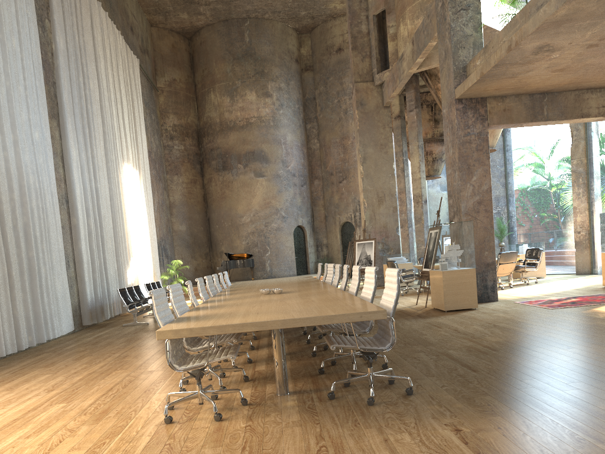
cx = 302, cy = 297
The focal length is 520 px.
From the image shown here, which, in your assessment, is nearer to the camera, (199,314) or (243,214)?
(199,314)

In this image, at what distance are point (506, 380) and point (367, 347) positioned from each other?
1286 mm

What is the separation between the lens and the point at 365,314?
3.62 m

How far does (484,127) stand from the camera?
32.0 feet

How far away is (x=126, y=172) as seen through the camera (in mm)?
15704

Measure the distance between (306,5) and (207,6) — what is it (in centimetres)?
409

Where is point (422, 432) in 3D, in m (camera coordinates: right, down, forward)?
(0.76, 0.86, 3.31)

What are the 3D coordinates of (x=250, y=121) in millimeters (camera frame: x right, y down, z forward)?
(-2249, -7643, 22589)

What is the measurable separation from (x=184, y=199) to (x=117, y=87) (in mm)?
7954

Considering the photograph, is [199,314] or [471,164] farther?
[471,164]

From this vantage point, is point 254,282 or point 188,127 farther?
point 188,127

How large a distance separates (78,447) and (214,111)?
2161cm

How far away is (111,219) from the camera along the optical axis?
45.0 feet

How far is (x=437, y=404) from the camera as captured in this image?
3.86m

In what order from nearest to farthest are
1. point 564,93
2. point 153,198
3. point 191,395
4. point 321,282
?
point 191,395 < point 321,282 < point 564,93 < point 153,198

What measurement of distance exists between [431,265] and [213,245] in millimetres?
29247

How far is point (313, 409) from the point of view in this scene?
4000 millimetres

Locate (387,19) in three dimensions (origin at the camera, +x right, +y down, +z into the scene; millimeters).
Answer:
(2567, -8355, 15611)

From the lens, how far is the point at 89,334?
407 inches

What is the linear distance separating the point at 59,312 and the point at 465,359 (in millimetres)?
7918

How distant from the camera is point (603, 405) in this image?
352cm

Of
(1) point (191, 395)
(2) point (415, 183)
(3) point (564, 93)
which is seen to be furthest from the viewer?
(2) point (415, 183)

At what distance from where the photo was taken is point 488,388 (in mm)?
4165
